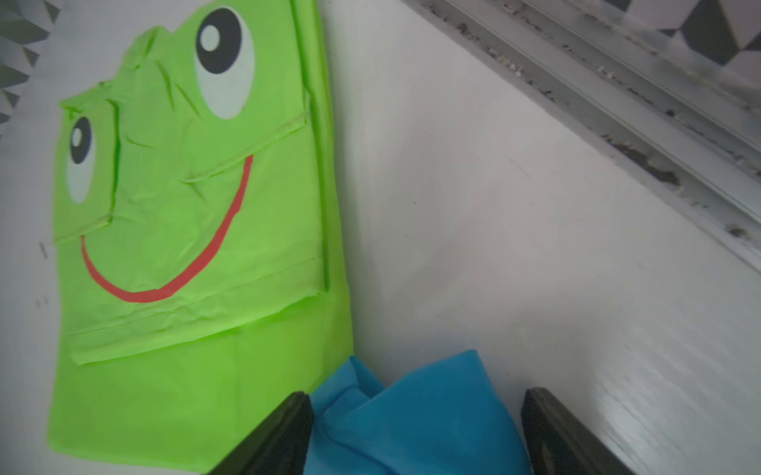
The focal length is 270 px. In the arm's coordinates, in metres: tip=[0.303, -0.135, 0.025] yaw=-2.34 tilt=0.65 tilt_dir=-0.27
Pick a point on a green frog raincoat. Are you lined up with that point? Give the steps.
Green frog raincoat: pixel (185, 206)
Going straight down, the gripper lands at: (414, 380)
Error right in the image: about -0.120 m
Error up in the image: about 0.072 m
Image right, in the arm's axes = (cos(yaw), sin(yaw)) = (cos(-2.34), sin(-2.34)) = (-0.696, -0.718)
Image up, in the arm's axes = (-sin(yaw), cos(yaw)) = (0.718, -0.696)
Move = error right * image right + error up * image up = -0.120 * (-0.696, -0.718) + 0.072 * (0.718, -0.696) = (0.135, 0.036) m
Goal = tip + move = (0.303, -0.135) + (0.135, 0.036) = (0.438, -0.099) m
Length of the move = sqrt(0.135^2 + 0.036^2) = 0.140 m
Lined up (within 0.02 m)? 0.140 >= 0.02, so no
